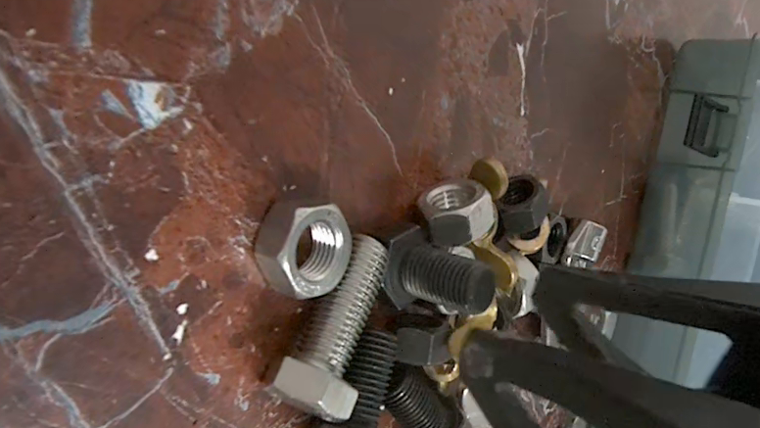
Prompt: Depth to the large silver hex nut at pixel (302, 244), please. A rough figure will do.
Response: Around 7 in

Prompt: What is the direct line distance between the grey organizer box at pixel (733, 138) and the large silver hex nut at pixel (302, 244)? A rough figure will do.
Response: Around 11 in

Prompt: Looking at the picture, what's the actual width of the large silver hex nut at pixel (302, 244)? A rough figure will do.
Response: Around 1 in

Prompt: How far from the camera would you say the grey organizer box is? A rough figure will do.
Response: Around 14 in

